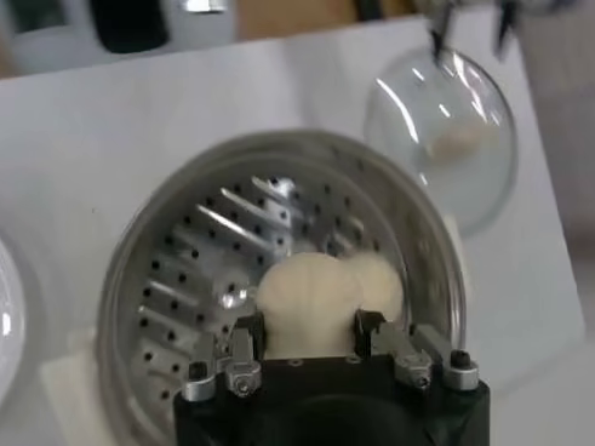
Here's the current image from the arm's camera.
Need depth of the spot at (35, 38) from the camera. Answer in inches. Around 34 in.
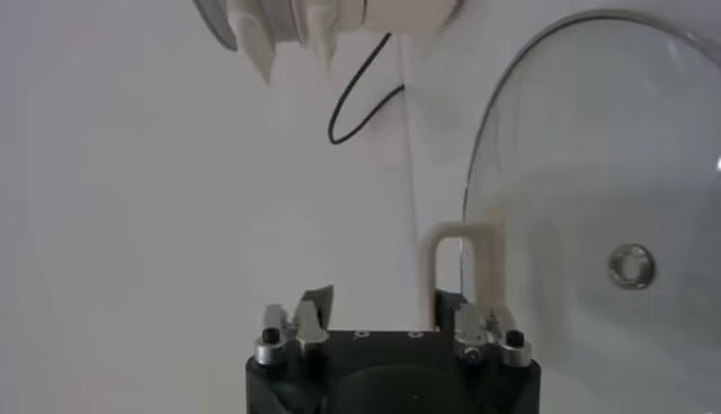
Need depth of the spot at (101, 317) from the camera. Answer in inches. Around 23 in.
